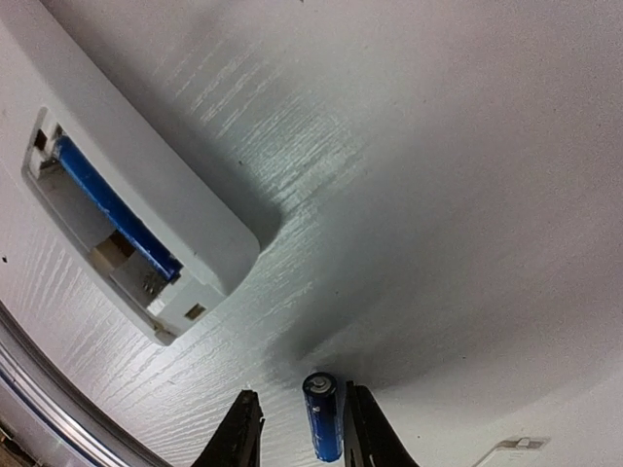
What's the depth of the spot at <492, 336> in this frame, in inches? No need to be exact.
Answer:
3 in
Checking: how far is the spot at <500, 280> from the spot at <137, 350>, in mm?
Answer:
127 mm
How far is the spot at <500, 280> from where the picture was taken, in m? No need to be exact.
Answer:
0.07 m
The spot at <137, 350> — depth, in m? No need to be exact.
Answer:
0.12 m
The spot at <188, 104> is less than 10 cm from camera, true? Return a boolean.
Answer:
true
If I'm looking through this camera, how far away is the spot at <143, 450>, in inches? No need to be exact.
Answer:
7 in
